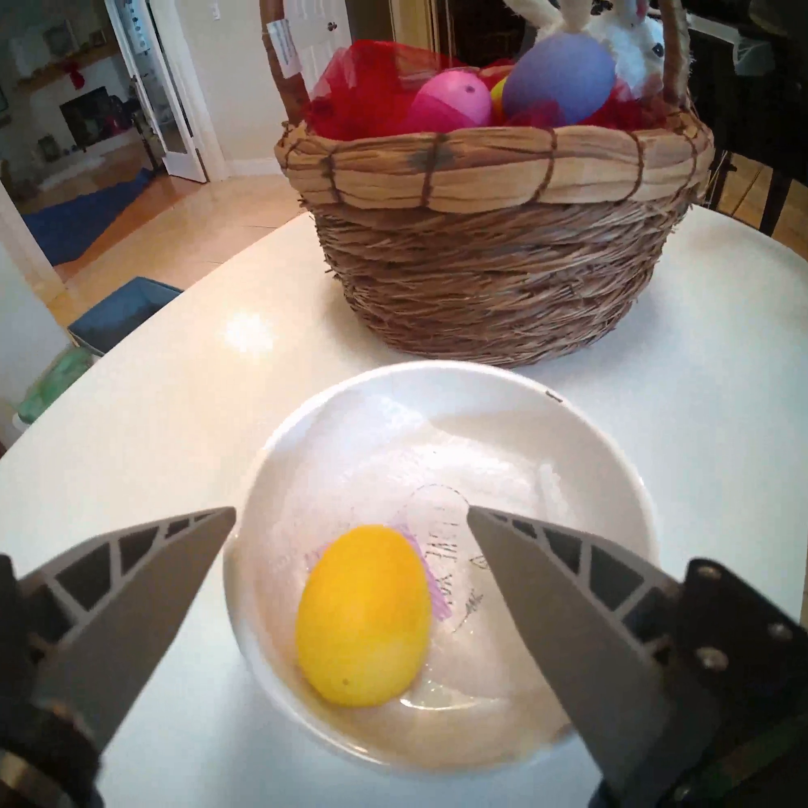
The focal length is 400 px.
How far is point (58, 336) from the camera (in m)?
1.140
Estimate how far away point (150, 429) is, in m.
0.239
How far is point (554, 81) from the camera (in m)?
0.143
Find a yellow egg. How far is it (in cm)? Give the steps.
Location: (359, 615)
Edge pixels: (349, 707), (380, 524)
Span in pixels = √((380 − 349)² + (707 − 524)²) = 186 px
True span ≈ 5.4 cm
Distance = focal length × true span / span in pixels = 400 × 5.4 / 186 = 11.6 cm
